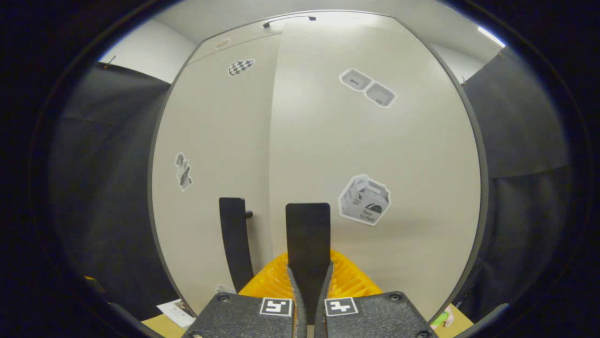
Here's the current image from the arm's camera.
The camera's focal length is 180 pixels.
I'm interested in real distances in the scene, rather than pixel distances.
how far the spot at pixel 239,299 from the spot at pixel 310,71
Answer in a sentence. Answer: My estimate is 226 millimetres.
The spot at pixel 338,294 and the spot at pixel 172,114: how much farther off is the second one? Tell me briefly. Answer: by 170 millimetres
What depth does the camera see the spot at pixel 250,157 at? Tell me briefly. Answer: Depth: 194 millimetres.
In this image, is the spot at pixel 239,299 over 37 millimetres away from the camera? Write 1 for yes and 0 for no. Answer: 1
Is the spot at pixel 310,71 or is the spot at pixel 389,236 the farther one from the camera? Tell me briefly. Answer: Probably the spot at pixel 310,71.
From this vantage point, how far off is the spot at pixel 356,134? Answer in a sentence. Answer: The spot at pixel 356,134 sits about 150 millimetres away.
What distance separates the spot at pixel 389,236 from the spot at pixel 338,294? Tell me briefly. Answer: Estimated: 90 millimetres.
